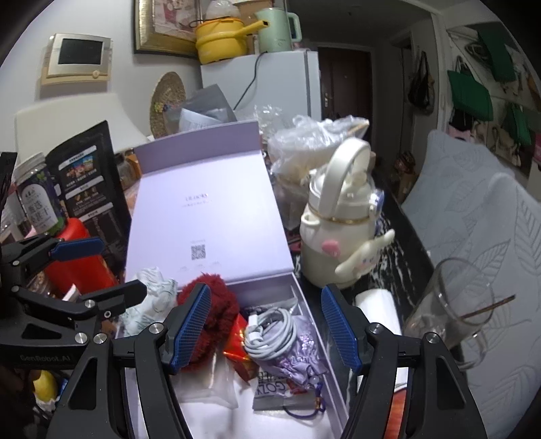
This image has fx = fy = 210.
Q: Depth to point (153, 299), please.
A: 0.152 m
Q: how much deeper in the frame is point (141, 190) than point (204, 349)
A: 0.136 m
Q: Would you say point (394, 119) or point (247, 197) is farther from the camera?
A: Point (394, 119)
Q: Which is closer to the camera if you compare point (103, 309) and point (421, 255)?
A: Point (103, 309)
